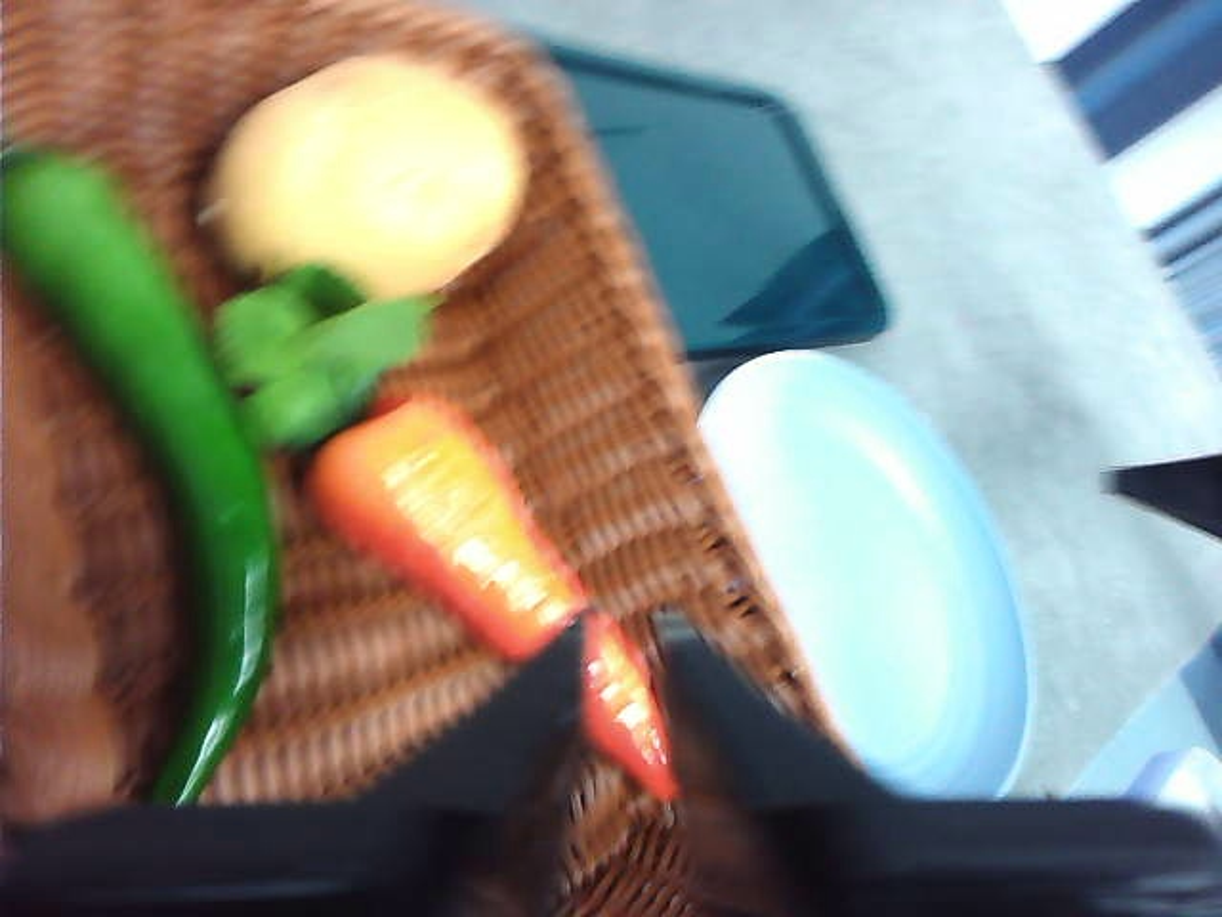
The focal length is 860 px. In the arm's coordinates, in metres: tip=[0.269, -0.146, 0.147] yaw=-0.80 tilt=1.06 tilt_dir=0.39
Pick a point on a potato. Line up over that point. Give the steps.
Potato: at (367, 170)
Going straight down, the gripper lands at: (327, 832)
Gap right in the image ≈ -0.041 m (measured parallel to the ground, though from here the point appears right of the landing spot)
Gap up in the image ≈ 0.144 m
Image right, in the arm's axes = (cos(yaw), sin(yaw)) = (cos(-0.80), sin(-0.80)) = (0.697, -0.717)
Image up, in the arm's axes = (-sin(yaw), cos(yaw)) = (0.717, 0.697)
Move = gap right × image right + gap up × image up = -0.041 × (0.697, -0.717) + 0.144 × (0.717, 0.697) = (0.075, 0.130) m
Target = tip + move = (0.269, -0.146) + (0.075, 0.130) = (0.344, -0.016) m
Length of the move = √(0.075² + 0.130²) = 0.150 m
Already lined up (within 0.02 m)? 0.150 ≥ 0.02, so no
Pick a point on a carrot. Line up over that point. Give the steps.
Carrot: at (449, 516)
Going straight down, the gripper lands at: (327, 832)
Gap right in the image ≈ 0.005 m
Gap up in the image ≈ 0.071 m
Image right, in the arm's axes = (cos(yaw), sin(yaw)) = (cos(-0.80), sin(-0.80)) = (0.697, -0.717)
Image up, in the arm's axes = (-sin(yaw), cos(yaw)) = (0.717, 0.697)
Move = gap right × image right + gap up × image up = 0.005 × (0.697, -0.717) + 0.071 × (0.717, 0.697) = (0.054, 0.046) m
Target = tip + move = (0.269, -0.146) + (0.054, 0.046) = (0.323, -0.100) m
Length of the move = √(0.054² + 0.046²) = 0.071 m
Already lined up (within 0.02 m)? 0.071 ≥ 0.02, so no
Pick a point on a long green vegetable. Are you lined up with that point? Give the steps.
Long green vegetable: at (155, 383)
Going straight down, the gripper lands at: (327, 832)
Gap right in the image ≈ -0.070 m
Gap up in the image ≈ 0.085 m
Image right, in the arm's axes = (cos(yaw), sin(yaw)) = (cos(-0.80), sin(-0.80)) = (0.697, -0.717)
Image up, in the arm's axes = (-sin(yaw), cos(yaw)) = (0.717, 0.697)
Move = gap right × image right + gap up × image up = -0.070 × (0.697, -0.717) + 0.085 × (0.717, 0.697) = (0.012, 0.109) m
Target = tip + move = (0.269, -0.146) + (0.012, 0.109) = (0.281, -0.037) m
Length of the move = √(0.012² + 0.109²) = 0.110 m
Lined up (within 0.02 m)? 0.110 ≥ 0.02, so no
